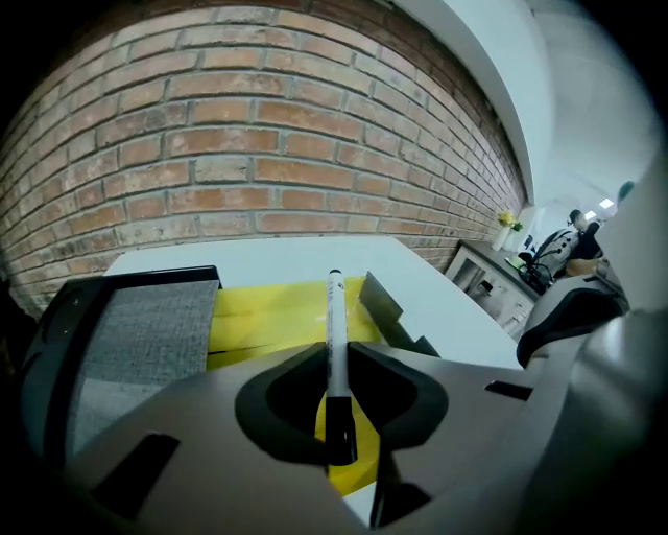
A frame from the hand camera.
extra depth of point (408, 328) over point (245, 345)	6.7 cm
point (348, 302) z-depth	23.1 cm
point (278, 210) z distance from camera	33.7 cm
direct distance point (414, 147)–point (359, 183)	21.3 cm
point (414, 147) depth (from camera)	36.3 cm
